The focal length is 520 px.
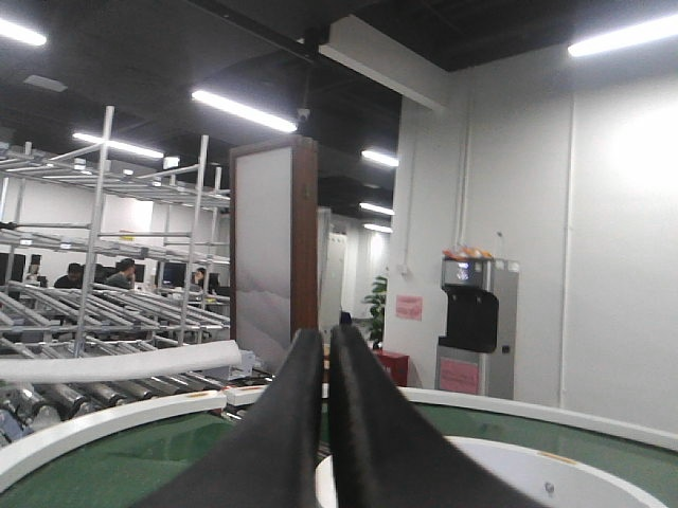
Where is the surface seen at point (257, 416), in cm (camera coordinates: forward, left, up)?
(7.9, 1.0, -2.8)

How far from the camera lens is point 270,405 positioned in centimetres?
8.3

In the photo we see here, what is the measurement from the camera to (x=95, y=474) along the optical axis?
920 mm

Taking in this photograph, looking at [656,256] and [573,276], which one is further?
[573,276]

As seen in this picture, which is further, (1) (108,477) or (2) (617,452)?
(2) (617,452)

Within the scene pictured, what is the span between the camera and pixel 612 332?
342.7 cm

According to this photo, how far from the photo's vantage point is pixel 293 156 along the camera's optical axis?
2.136 meters

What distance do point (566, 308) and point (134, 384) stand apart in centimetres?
299.9

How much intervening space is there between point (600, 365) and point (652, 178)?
1267 millimetres

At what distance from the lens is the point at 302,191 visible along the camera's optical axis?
2142 mm

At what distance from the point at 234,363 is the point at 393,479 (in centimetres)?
190.9

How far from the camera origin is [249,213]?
2350mm

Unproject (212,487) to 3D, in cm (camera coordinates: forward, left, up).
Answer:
(6.1, 1.3, -3.0)

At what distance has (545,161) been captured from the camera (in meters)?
3.971

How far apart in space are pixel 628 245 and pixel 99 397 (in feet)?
10.770

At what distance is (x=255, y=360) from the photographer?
220.5 centimetres

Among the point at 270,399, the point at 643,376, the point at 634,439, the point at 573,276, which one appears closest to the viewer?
the point at 270,399
